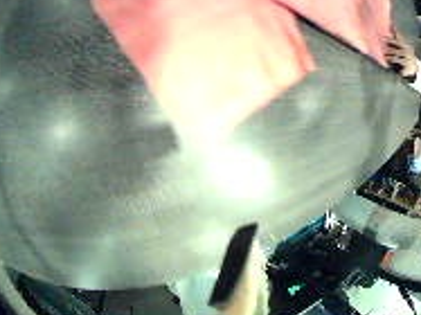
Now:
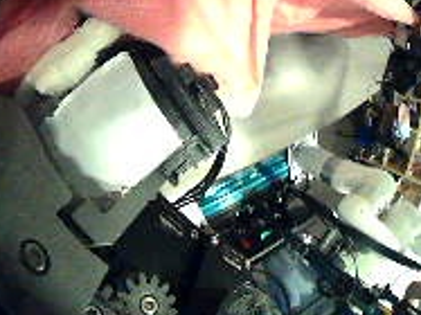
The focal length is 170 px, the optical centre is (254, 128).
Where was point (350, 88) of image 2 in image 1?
[394, 132]
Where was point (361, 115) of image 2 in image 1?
hidden
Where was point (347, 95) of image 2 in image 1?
[392, 140]
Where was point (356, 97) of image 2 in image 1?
[397, 141]
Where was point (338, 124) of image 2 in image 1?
hidden
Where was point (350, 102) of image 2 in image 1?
[392, 146]
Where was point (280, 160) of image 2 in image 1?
hidden
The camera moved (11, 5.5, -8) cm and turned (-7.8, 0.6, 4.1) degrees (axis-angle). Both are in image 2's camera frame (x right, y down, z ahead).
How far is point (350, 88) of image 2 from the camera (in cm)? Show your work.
Same point in image 1: (394, 132)
Lens distortion: too large to triangulate
Depth ≈ 51.1 cm
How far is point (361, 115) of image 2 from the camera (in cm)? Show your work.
Same point in image 1: hidden, so can't triangulate
Depth ≈ 209.5 cm
